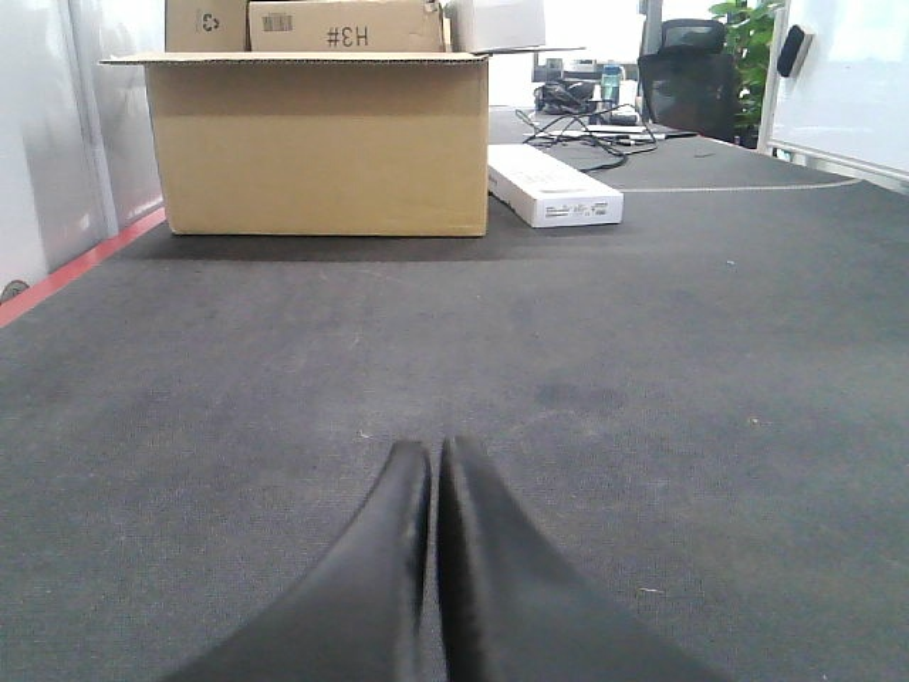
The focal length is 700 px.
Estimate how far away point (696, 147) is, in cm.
185.5
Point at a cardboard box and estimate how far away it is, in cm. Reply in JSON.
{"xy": [335, 142], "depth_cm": 94.2}
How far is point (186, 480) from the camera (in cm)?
43.9
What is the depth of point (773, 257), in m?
0.887
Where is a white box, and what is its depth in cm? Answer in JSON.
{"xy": [544, 191], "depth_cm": 108.2}
